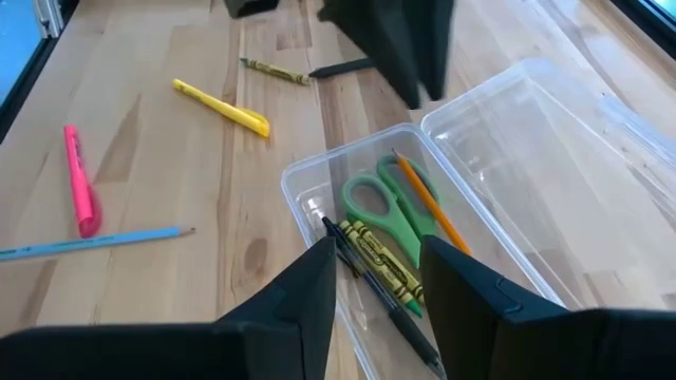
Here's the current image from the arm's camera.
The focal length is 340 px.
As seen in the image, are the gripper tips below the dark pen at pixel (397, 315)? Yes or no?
no
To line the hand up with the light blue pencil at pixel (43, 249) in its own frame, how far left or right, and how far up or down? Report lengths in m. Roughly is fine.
0.25 m to the left and 0.08 m down
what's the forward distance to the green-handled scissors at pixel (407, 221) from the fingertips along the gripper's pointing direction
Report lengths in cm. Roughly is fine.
roughly 15 cm
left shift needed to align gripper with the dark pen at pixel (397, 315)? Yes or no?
no
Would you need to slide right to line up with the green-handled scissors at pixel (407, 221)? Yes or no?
yes
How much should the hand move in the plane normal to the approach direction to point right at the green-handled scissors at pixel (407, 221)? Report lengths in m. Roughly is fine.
0.04 m to the right and 0.06 m down
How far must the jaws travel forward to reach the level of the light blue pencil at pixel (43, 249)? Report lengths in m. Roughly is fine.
roughly 0.14 m
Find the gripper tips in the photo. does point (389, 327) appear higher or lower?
lower
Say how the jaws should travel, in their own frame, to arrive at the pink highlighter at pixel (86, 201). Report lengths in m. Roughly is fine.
0.23 m to the left, 0.05 m down and 0.17 m forward
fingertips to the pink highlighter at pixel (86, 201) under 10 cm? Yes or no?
no
